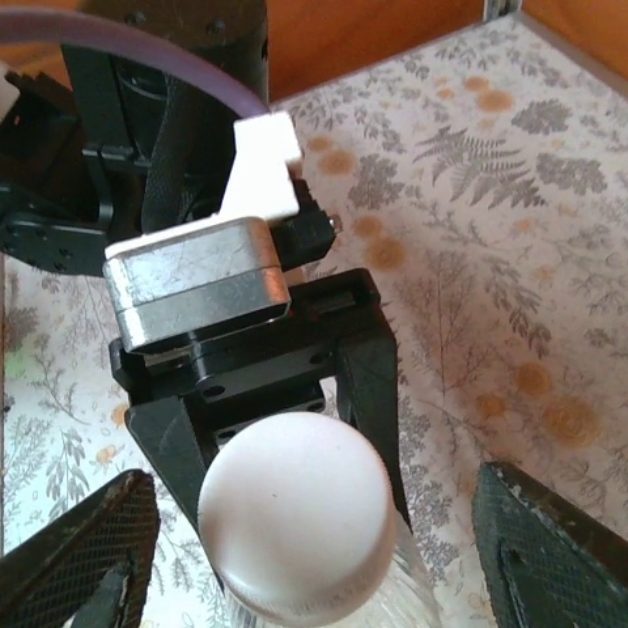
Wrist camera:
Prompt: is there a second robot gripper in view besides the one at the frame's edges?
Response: Yes, a black one

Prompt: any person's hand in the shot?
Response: No, there's no human hand in view.

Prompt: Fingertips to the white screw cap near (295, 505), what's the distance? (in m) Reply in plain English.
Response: Estimated at 0.006 m.

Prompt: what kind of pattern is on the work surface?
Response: Plants and leaves on a pale background

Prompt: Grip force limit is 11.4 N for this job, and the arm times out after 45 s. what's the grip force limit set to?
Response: The grip force limit is 11.4 N.

